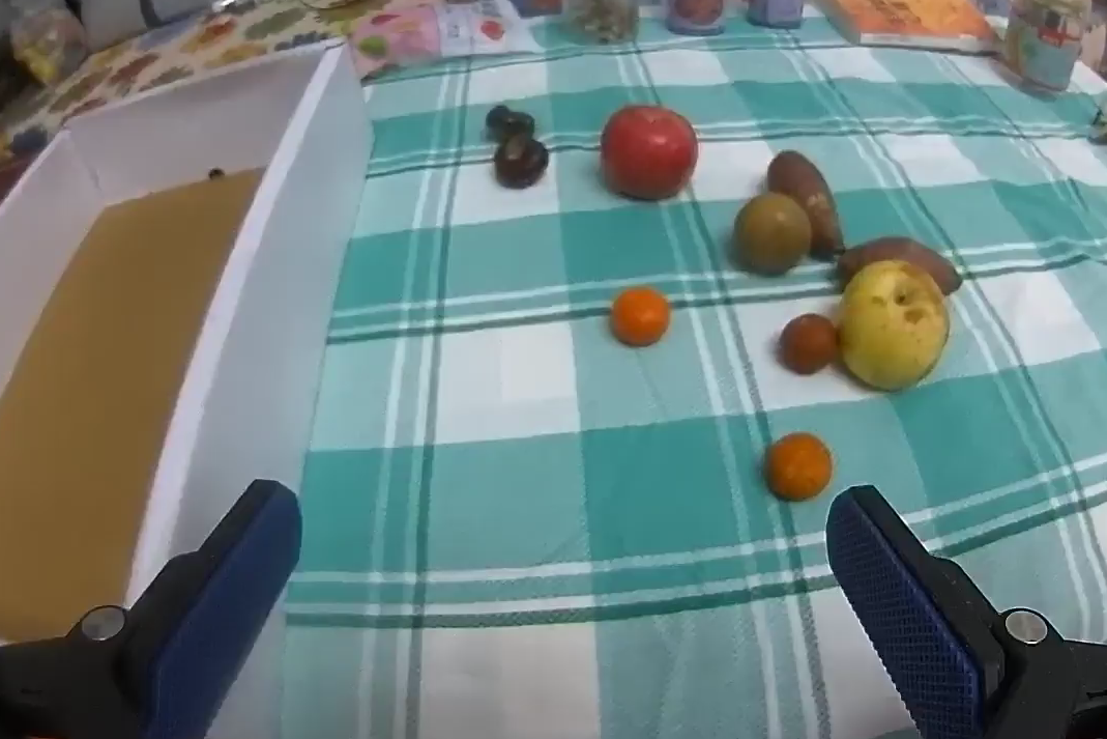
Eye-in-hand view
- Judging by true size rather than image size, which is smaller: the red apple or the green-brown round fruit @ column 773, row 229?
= green-brown round fruit
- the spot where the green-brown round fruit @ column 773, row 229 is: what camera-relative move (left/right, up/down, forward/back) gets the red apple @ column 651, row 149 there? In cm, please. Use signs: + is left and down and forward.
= (-6.4, 5.8, -5.1)
